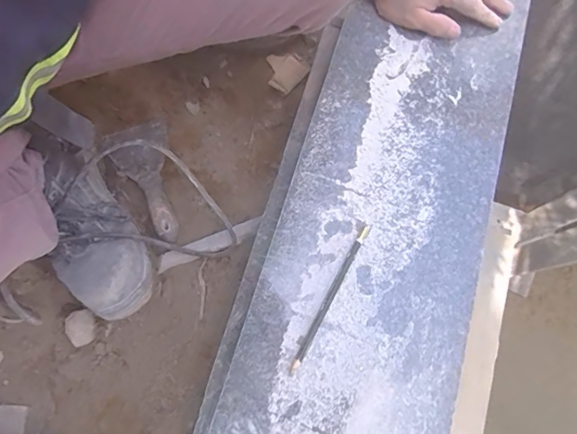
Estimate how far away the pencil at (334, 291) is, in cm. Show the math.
Edge pixels: (367, 225), (291, 373)
Real span parallel to the image plane ≈ 16.5 cm
Apparent span = sqrt((367 - 291)^2 + (373 - 225)^2) = 166 px
Focal length ≈ 410 px
Depth = focal length * real span / apparent span = 410 * 16.5 / 166 = 40.8 cm
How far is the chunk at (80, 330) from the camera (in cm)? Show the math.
Edge pixels: (79, 310), (79, 347)
Real span parallel to the image plane ≈ 4.8 cm
Apparent span = 347 - 310 = 37 px
Depth = focal length * real span / apparent span = 410 * 4.8 / 37 = 53.2 cm
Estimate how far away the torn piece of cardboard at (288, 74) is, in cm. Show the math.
Edge pixels: (269, 65), (309, 65)
Real span parallel to the image plane ≈ 6.6 cm
Apparent span = 309 - 269 = 40 px
Depth = focal length * real span / apparent span = 410 * 6.6 / 40 = 67.7 cm
